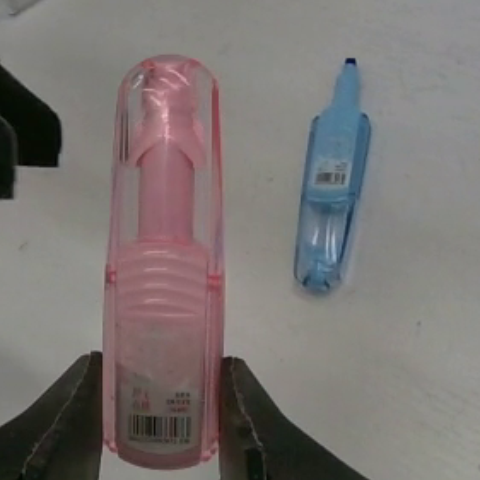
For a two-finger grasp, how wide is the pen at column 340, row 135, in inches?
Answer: around 1.0 in
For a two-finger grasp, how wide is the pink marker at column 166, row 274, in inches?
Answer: around 0.9 in
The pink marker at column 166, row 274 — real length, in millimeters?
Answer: around 84 mm
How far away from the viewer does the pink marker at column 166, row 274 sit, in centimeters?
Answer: around 13.5 cm
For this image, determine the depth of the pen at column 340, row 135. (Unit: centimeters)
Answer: around 29.6 cm
